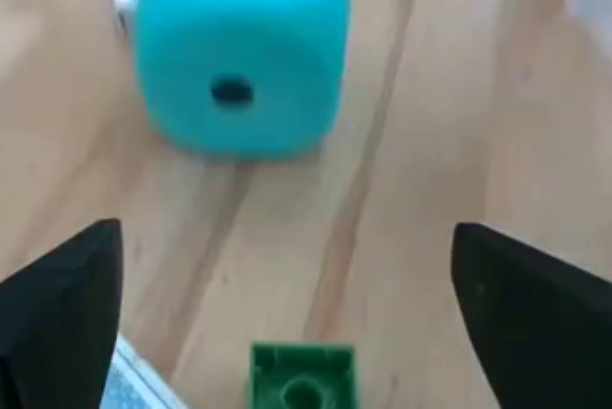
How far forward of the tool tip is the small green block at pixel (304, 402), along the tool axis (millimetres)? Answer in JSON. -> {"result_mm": 43}
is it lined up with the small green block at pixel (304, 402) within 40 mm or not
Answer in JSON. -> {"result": false}
